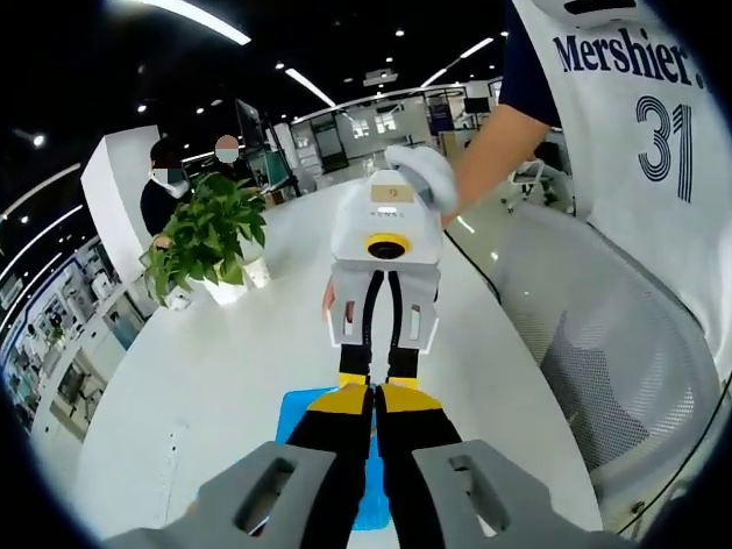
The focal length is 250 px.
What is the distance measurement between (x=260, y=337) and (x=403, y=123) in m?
5.620

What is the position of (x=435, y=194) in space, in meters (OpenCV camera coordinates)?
(0.044, -0.050, 0.144)

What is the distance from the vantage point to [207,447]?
0.257 meters

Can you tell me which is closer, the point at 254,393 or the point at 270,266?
the point at 254,393

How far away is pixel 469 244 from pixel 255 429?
2.093 meters

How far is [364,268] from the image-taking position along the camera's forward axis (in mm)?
188

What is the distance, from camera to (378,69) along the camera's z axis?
378.3 centimetres

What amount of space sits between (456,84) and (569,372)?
6167 mm

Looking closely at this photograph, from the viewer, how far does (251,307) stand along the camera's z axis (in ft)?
1.891

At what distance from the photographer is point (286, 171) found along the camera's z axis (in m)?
1.664

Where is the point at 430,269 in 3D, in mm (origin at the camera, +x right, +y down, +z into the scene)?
(49, -4, 185)

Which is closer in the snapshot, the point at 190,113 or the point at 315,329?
the point at 315,329

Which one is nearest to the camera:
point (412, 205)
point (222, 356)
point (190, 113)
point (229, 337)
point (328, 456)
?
point (328, 456)

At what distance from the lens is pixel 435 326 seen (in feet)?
0.570

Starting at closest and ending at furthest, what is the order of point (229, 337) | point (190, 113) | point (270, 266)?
point (229, 337) < point (270, 266) < point (190, 113)

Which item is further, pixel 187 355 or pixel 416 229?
pixel 187 355

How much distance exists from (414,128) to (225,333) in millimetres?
5608

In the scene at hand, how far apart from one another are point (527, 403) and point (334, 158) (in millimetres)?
5790

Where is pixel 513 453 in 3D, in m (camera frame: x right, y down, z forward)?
(0.156, 0.190, 0.174)

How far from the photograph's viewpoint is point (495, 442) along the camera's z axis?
194 millimetres

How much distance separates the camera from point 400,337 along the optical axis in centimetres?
17.2

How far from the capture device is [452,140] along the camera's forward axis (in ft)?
14.494

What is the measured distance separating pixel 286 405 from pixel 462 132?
547.2cm
